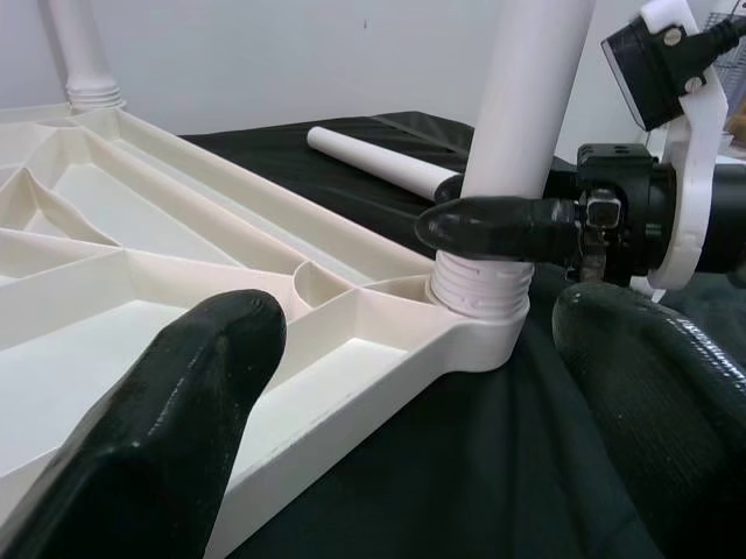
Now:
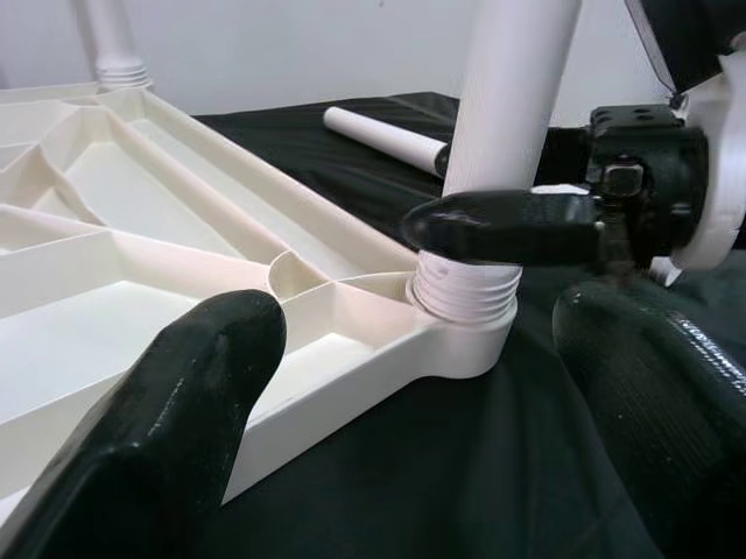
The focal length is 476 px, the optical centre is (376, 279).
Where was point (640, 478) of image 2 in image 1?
on the gripper
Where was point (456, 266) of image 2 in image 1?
[471, 265]
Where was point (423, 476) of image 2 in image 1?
[463, 466]
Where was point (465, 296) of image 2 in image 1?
[483, 292]
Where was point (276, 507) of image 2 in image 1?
[326, 506]
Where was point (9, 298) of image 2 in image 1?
[27, 322]
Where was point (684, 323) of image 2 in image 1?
on the gripper
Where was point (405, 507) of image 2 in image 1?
[450, 496]
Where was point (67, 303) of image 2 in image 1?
[85, 324]
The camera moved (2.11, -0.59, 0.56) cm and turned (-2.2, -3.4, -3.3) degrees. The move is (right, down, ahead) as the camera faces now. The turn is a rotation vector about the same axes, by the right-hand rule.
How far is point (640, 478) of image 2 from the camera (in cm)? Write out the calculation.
Match in image 1: it moves with the camera, so can't triangulate
Estimated depth ≈ 7.0 cm
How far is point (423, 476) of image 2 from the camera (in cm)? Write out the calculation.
Match in image 1: (463, 466)
Lens distortion: small
Without the rotation = (463, 466) rotated by (2.2, 3.4, 3.3) degrees = (481, 453)
Shift in x = 481 − 423 = 58 px
Pixels from centre = 481 − 376 = 105 px
Depth = (focal length × move right − pixels from centre × move ahead) ÷ shift = (476 × 2.11 − 105 × 0.56) ÷ 58 = (1004.36 − 58.8) ÷ 58 = 945.56 ÷ 58 = 16.3 cm
